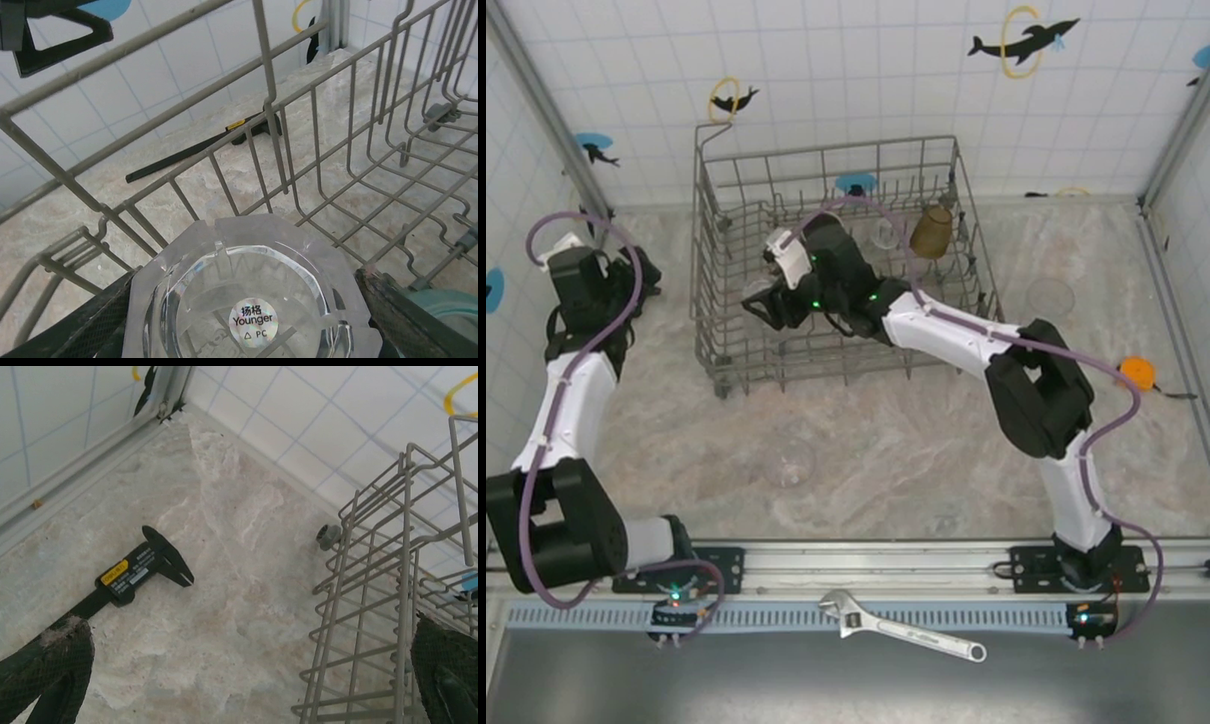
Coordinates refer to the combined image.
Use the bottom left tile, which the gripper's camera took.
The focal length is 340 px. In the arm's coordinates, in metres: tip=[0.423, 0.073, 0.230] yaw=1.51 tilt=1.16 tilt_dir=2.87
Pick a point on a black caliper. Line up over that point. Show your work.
Black caliper: at (140, 572)
Going straight down, the gripper lands at: (129, 716)
Error right in the picture: about -0.016 m (measured in the arm's xy plane; from this camera angle, the point appears right of the landing spot)
Error up in the picture: about 0.112 m
Picture right, in the arm's axes = (cos(yaw), sin(yaw)) = (cos(1.51), sin(1.51)) = (0.061, 0.998)
Picture up, in the arm's axes = (-sin(yaw), cos(yaw)) = (-0.998, 0.061)
Move = error right * picture right + error up * picture up = -0.016 * (0.061, 0.998) + 0.112 * (-0.998, 0.061) = (-0.113, -0.009) m
Goal = tip + move = (0.423, 0.073) + (-0.113, -0.009) = (0.310, 0.064) m
Length of the move = sqrt((-0.113)^2 + (-0.009)^2) = 0.113 m
Lined up before moving (within 0.02 m)? 0.113 >= 0.02, so no
